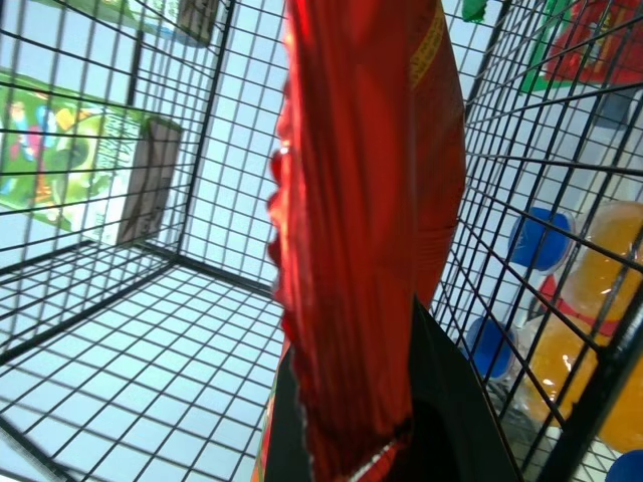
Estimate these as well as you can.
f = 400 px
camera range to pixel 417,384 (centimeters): 6.8
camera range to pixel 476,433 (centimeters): 6.3
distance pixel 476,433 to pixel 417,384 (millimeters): 12
